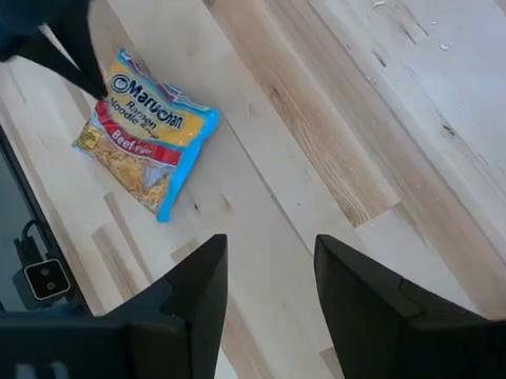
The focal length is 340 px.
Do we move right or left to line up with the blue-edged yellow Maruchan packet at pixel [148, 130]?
left
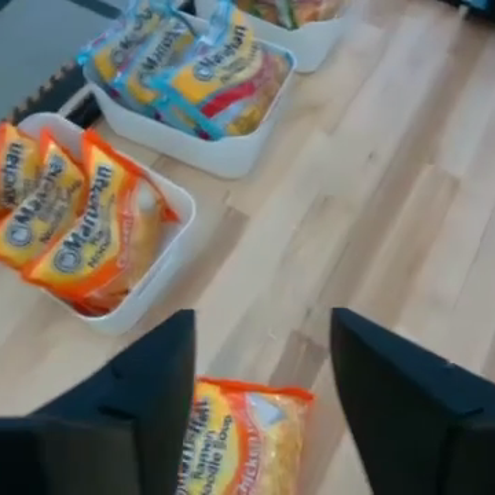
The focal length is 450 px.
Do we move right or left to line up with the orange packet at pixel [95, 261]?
left
